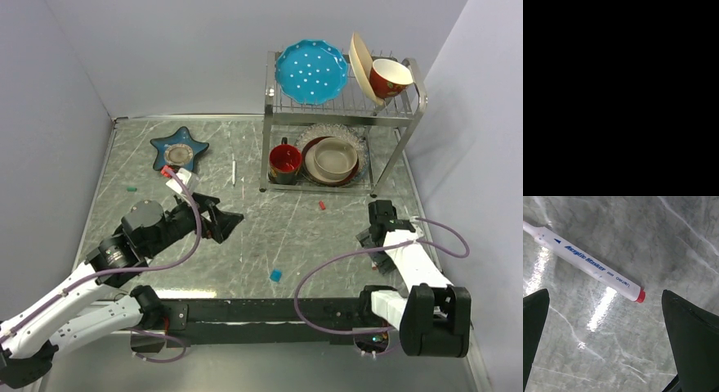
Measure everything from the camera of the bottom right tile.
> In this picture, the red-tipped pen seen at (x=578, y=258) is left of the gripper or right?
left
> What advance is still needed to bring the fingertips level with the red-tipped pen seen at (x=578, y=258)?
1.8 cm
